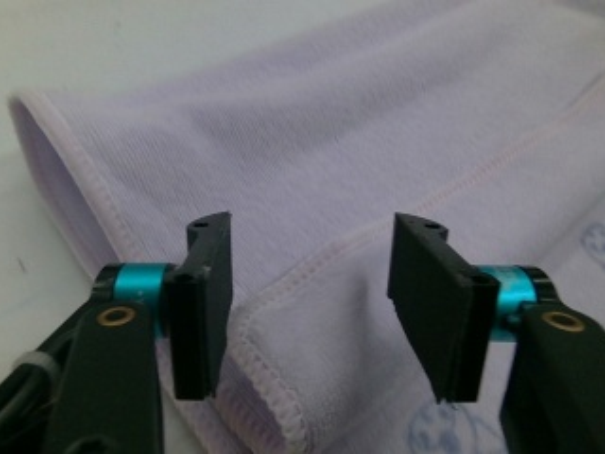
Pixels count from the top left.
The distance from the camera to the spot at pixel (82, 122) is 0.112 m.
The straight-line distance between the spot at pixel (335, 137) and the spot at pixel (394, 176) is 0.030 m.
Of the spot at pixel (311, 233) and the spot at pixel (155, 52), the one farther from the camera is the spot at pixel (155, 52).
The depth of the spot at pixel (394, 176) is 0.170 m.
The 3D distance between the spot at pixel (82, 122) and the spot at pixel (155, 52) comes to 0.091 m.
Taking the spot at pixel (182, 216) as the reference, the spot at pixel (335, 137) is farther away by 0.054 m.
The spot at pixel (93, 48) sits 0.180 m from the camera.
